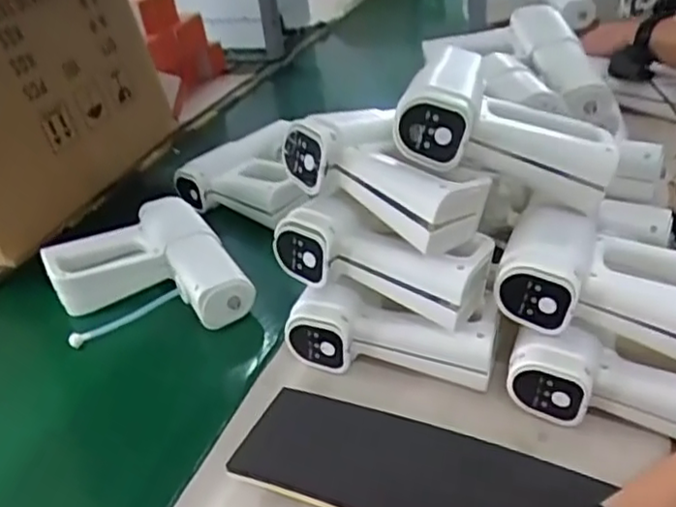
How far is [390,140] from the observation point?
57.3 cm

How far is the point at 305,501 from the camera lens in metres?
0.484

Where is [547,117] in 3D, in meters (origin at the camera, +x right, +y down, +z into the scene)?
(0.183, -0.119, 0.582)

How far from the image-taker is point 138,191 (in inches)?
43.92

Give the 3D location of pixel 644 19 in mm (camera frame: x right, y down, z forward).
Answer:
(465, -355, 1013)

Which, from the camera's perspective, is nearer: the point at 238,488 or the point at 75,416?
the point at 238,488

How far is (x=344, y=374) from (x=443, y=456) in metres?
0.126

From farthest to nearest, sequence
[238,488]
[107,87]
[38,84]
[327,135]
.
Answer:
[107,87], [38,84], [327,135], [238,488]

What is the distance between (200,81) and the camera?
51.93 inches

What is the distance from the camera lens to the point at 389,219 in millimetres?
552

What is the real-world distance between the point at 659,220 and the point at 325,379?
37.8 cm

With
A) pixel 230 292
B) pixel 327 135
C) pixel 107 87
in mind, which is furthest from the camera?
pixel 107 87

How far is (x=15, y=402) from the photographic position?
0.837 m

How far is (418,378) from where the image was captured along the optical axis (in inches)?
22.96

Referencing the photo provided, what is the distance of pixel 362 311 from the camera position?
59.7 cm

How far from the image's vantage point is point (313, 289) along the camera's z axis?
1.937 feet

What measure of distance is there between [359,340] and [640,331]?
22.6 cm

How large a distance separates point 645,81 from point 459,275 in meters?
0.583

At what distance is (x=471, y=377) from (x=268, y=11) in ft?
3.292

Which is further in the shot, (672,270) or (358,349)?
(358,349)

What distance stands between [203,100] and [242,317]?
27.53 inches

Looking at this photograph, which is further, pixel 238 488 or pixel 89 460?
pixel 89 460

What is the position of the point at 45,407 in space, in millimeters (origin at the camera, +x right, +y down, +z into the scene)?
(-377, 199, 859)
